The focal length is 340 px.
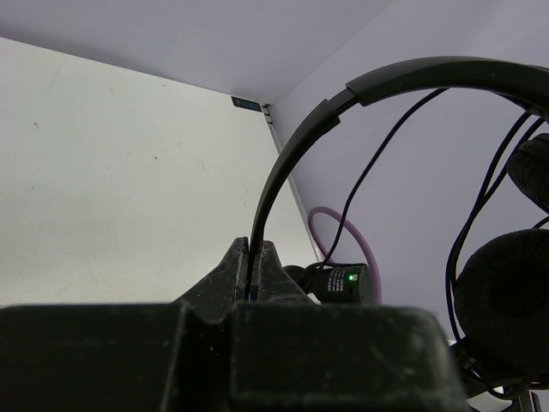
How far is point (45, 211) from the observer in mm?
509

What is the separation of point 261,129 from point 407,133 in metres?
0.391

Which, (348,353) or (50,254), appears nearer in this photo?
(348,353)

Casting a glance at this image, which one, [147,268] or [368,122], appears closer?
[147,268]

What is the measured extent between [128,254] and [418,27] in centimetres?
78.0

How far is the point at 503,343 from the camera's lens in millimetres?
150

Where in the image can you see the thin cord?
(373, 160)

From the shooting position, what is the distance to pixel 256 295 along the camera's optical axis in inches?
3.37

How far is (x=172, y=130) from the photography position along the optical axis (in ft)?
2.428

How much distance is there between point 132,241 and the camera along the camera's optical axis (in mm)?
582

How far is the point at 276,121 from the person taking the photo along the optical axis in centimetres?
106.2

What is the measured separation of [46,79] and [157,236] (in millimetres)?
341

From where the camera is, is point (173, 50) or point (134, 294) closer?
point (134, 294)

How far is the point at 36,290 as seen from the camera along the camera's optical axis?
46.2cm

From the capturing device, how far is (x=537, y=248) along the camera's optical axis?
0.148m

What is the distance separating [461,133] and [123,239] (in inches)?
27.78

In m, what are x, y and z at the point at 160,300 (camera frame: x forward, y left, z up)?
(0.573, 0.183, -0.156)

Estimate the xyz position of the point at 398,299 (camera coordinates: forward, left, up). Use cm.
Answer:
(82.5, -32.1, -22.1)
